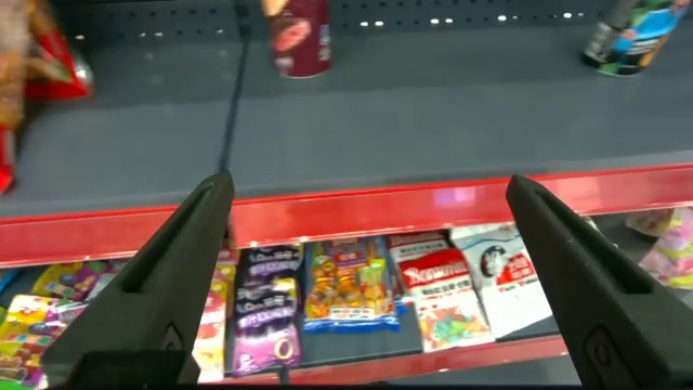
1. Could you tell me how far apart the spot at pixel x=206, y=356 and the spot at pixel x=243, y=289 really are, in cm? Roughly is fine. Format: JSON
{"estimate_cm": 12}
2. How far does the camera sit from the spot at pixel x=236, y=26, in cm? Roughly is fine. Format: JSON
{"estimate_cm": 46}
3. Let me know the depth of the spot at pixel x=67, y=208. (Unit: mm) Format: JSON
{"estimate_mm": 268}
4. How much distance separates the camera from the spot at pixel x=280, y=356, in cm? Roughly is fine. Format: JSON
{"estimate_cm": 58}
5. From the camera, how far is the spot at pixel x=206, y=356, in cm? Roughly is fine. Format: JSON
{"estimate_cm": 57}
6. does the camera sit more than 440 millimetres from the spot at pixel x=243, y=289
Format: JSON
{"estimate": true}
